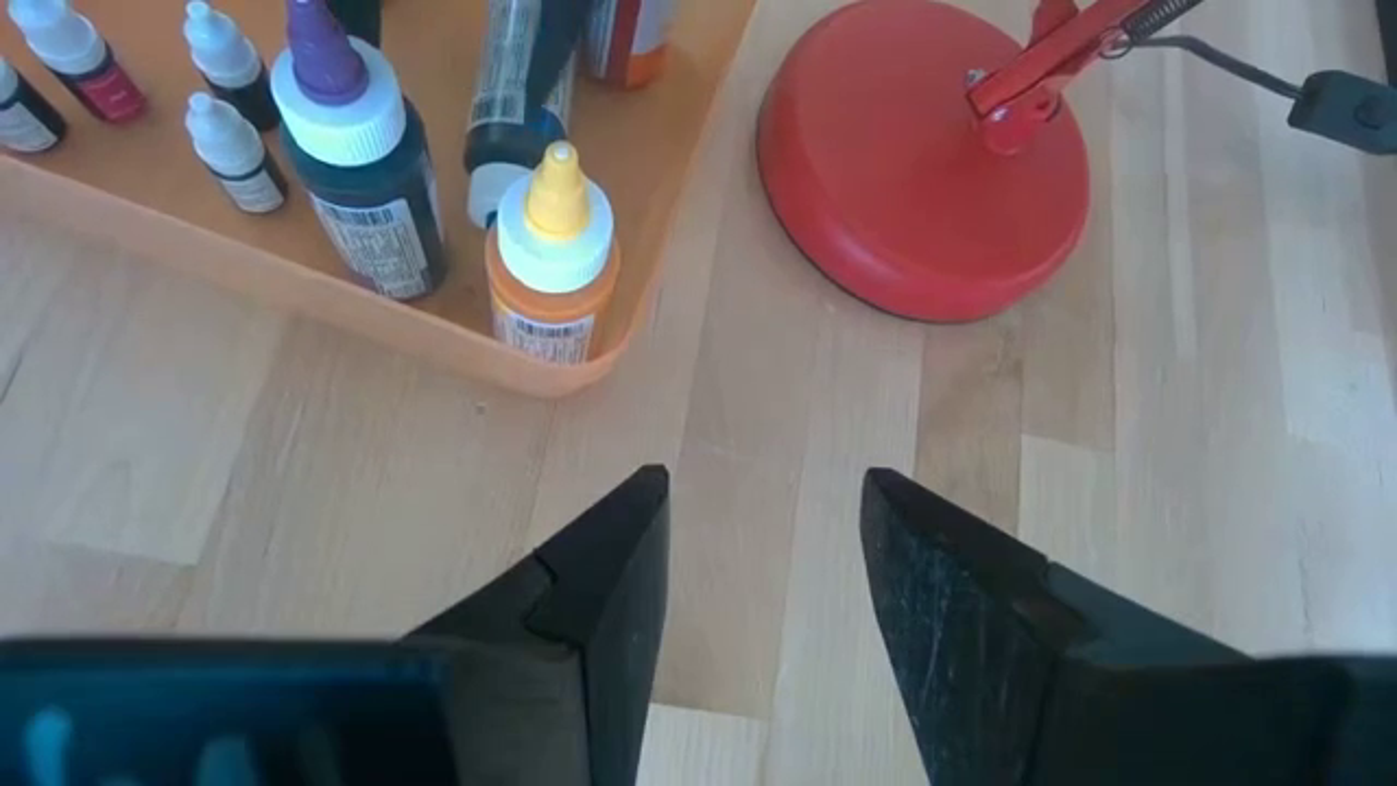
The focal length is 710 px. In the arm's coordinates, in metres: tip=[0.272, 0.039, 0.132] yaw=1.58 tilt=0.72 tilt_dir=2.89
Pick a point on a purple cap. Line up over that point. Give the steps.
Purple cap: pixel (328, 64)
Spot straight below the gripper: (634, 579)
Error right in the image ~ -0.087 m
Error up in the image ~ 0.100 m
Image right, in the arm's axes = (cos(yaw), sin(yaw)) = (cos(1.58), sin(1.58)) = (-0.009, 1.000)
Image up, in the arm's axes = (-sin(yaw), cos(yaw)) = (-1.000, -0.009)
Move = error right * image right + error up * image up = -0.087 * (-0.009, 1.000) + 0.100 * (-1.000, -0.009) = (-0.099, -0.088) m
New position = tip + move = (0.272, 0.039) + (-0.099, -0.088) = (0.173, -0.049) m
Length of the move = sqrt((-0.099)**2 + (-0.088)**2) = 0.132 m
Already lined up (within 0.02 m)? 0.132 >= 0.02, so no
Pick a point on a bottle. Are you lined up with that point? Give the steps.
Bottle: pixel (551, 247)
Spot straight below the gripper: (634, 579)
Error right in the image ~ -0.035 m
Error up in the image ~ 0.067 m
Image right, in the arm's axes = (cos(yaw), sin(yaw)) = (cos(1.58), sin(1.58)) = (-0.009, 1.000)
Image up, in the arm's axes = (-sin(yaw), cos(yaw)) = (-1.000, -0.009)
Move = error right * image right + error up * image up = -0.035 * (-0.009, 1.000) + 0.067 * (-1.000, -0.009) = (-0.067, -0.036) m
New position = tip + move = (0.272, 0.039) + (-0.067, -0.036) = (0.205, 0.003) m
Length of the move = sqrt((-0.067)**2 + (-0.036)**2) = 0.076 m
Lined up (within 0.02 m)? 0.076 >= 0.02, so no
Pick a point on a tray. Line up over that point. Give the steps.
Tray: pixel (123, 206)
Spot straight below the gripper: (634, 579)
Error right in the image ~ -0.148 m
Error up in the image ~ 0.087 m
Image right, in the arm's axes = (cos(yaw), sin(yaw)) = (cos(1.58), sin(1.58)) = (-0.009, 1.000)
Image up, in the arm's axes = (-sin(yaw), cos(yaw)) = (-1.000, -0.009)
Move = error right * image right + error up * image up = -0.148 * (-0.009, 1.000) + 0.087 * (-1.000, -0.009) = (-0.086, -0.149) m
New position = tip + move = (0.272, 0.039) + (-0.086, -0.149) = (0.186, -0.110) m
Length of the move = sqrt((-0.086)**2 + (-0.149)**2) = 0.172 m
Already lined up (within 0.02 m)? 0.172 >= 0.02, so no
